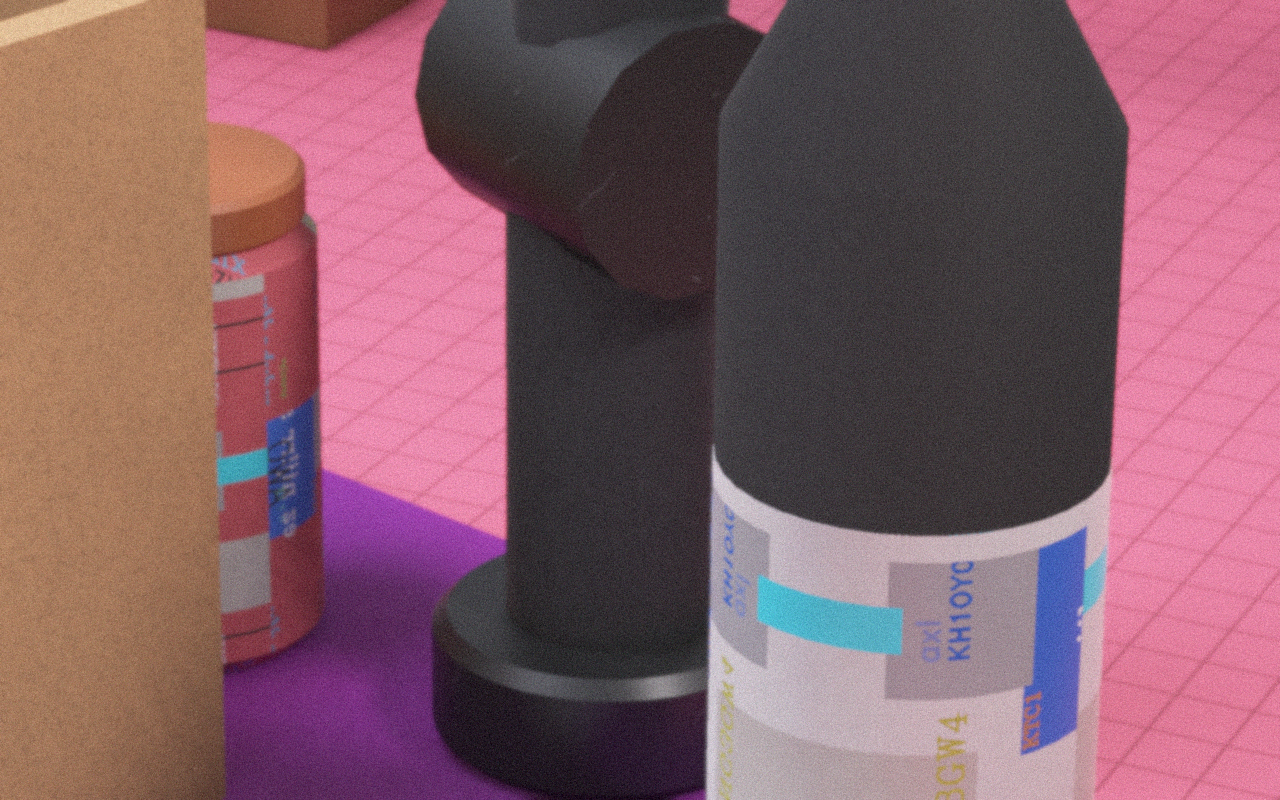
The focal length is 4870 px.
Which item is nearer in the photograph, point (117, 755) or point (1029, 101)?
point (1029, 101)

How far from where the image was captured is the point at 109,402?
3.868 feet

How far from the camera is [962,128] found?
3.303ft

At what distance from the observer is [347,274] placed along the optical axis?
5.179ft

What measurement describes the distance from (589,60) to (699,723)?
0.18 m

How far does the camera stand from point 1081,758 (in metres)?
1.08

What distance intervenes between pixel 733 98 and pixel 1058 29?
0.07 metres

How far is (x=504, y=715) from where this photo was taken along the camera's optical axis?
4.087 feet

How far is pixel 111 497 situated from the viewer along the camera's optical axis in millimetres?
1189

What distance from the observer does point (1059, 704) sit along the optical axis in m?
1.07

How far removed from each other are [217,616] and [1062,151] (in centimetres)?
30.8

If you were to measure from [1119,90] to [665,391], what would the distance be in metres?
0.56

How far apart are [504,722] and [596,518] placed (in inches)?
2.30

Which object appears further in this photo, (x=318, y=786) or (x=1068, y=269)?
(x=318, y=786)

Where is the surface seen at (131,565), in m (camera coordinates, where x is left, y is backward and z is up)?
(0.125, -1.201, -0.041)

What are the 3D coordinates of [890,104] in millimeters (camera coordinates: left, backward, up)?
(-52, -1008, 61)

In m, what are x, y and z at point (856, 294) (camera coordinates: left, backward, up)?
(-0.045, -1.017, 0.022)

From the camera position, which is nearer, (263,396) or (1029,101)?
(1029,101)

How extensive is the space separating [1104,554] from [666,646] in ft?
0.68

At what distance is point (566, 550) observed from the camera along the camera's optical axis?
1.24 metres

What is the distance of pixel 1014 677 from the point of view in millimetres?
1056
